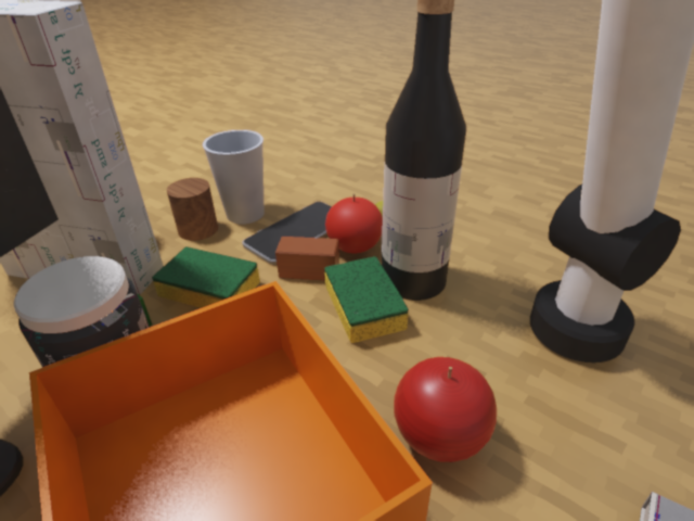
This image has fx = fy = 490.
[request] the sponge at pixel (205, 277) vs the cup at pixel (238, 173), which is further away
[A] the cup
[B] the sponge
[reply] A
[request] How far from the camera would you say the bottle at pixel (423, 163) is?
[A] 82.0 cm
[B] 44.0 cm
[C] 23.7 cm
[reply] B
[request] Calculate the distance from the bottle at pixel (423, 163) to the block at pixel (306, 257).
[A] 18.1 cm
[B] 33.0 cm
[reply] A
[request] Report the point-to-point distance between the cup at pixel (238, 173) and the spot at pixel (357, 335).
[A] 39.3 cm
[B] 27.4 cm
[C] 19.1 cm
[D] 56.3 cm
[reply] B
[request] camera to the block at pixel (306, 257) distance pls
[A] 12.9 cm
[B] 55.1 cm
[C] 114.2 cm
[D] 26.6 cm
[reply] B
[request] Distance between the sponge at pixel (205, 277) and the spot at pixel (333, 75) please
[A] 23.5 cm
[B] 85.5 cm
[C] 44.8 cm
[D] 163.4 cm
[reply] B
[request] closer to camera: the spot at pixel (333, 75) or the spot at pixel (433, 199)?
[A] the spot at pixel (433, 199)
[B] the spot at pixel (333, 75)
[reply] A
